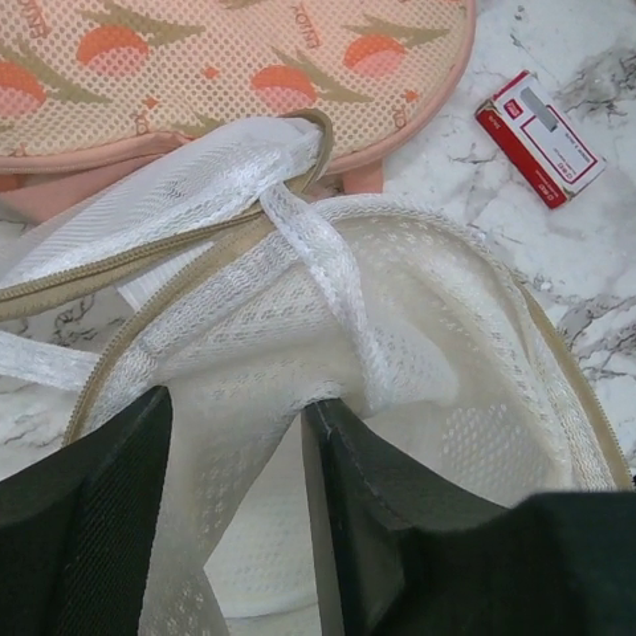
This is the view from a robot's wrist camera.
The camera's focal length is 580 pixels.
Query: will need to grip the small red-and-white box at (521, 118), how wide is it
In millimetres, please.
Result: Roughly 39mm.
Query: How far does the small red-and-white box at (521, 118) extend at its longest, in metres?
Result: I'd put the small red-and-white box at (521, 118) at 0.070m.
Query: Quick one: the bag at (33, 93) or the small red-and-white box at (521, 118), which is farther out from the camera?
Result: The small red-and-white box is more distant.
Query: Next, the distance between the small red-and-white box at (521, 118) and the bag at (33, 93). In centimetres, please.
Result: Close to 25.0cm.
